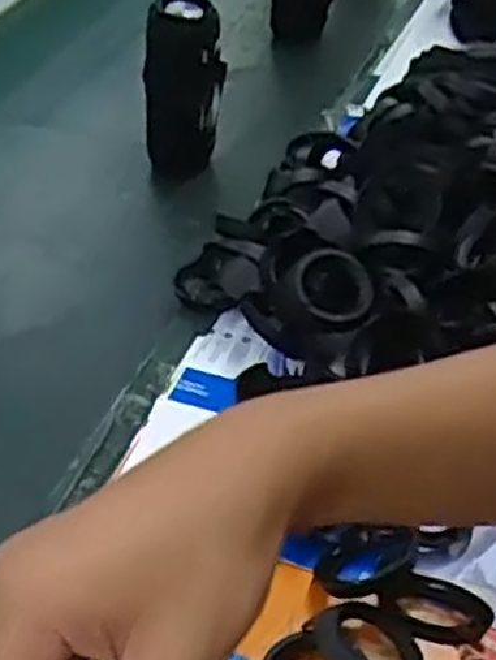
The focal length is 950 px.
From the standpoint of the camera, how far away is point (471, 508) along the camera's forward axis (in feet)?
1.215

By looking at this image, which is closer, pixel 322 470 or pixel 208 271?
pixel 322 470

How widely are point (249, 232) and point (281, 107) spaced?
1.868 ft

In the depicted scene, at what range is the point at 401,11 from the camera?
4.208 ft

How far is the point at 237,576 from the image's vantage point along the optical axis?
0.989 feet

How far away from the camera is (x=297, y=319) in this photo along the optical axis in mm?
669

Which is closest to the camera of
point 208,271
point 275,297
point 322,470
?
point 322,470

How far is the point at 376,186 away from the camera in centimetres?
76.2

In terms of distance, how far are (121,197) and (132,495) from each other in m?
0.746

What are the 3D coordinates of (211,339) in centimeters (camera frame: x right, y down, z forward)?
(-2.9, 0.8, 73.3)

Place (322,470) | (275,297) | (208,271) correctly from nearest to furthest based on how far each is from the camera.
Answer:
(322,470)
(275,297)
(208,271)

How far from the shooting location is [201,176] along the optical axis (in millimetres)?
953

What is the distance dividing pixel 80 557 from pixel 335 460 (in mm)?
99

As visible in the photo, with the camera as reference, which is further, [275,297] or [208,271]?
[208,271]

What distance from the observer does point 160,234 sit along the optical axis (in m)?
0.899

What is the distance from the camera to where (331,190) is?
2.540ft

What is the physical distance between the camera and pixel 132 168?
1.010m

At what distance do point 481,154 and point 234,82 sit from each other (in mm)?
428

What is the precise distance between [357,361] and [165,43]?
15.63 inches

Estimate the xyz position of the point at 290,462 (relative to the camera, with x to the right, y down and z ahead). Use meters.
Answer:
(0.015, 0.046, 0.327)

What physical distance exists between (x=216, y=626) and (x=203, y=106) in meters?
0.696

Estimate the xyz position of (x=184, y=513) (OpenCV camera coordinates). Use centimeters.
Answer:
(-2.1, 6.0, 30.4)
